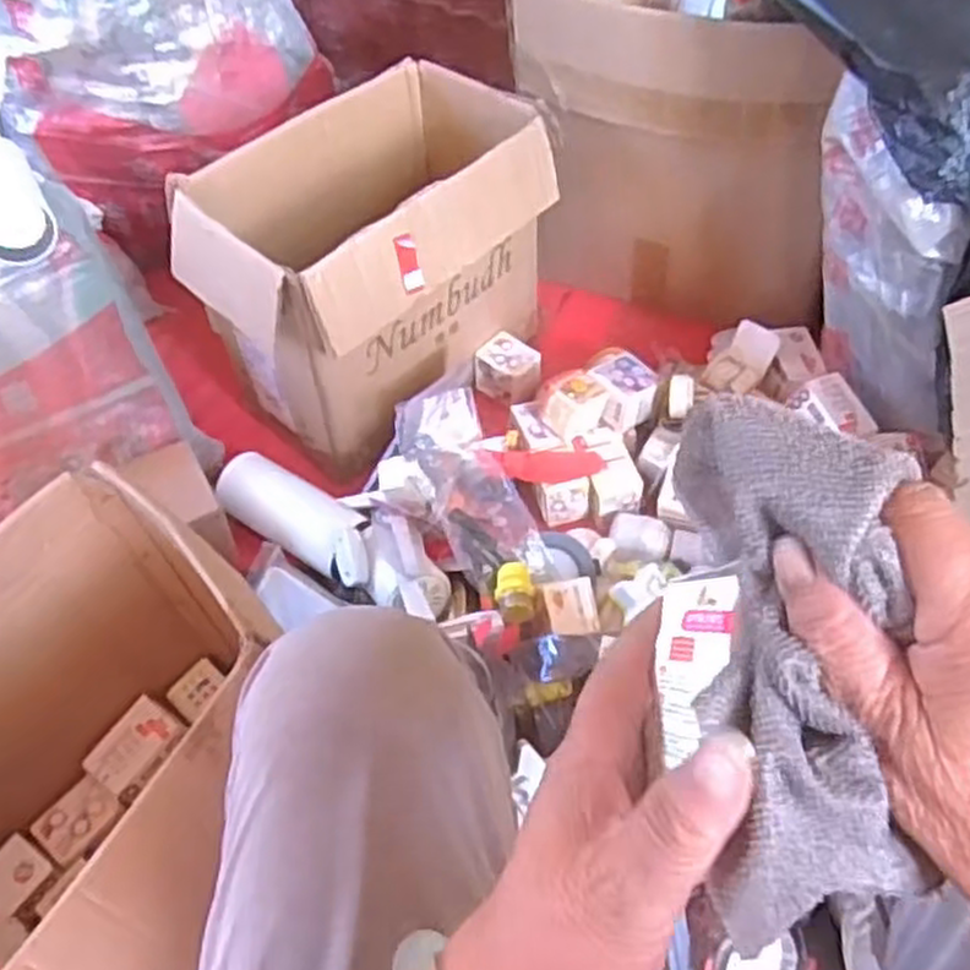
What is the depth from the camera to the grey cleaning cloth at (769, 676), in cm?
25.6
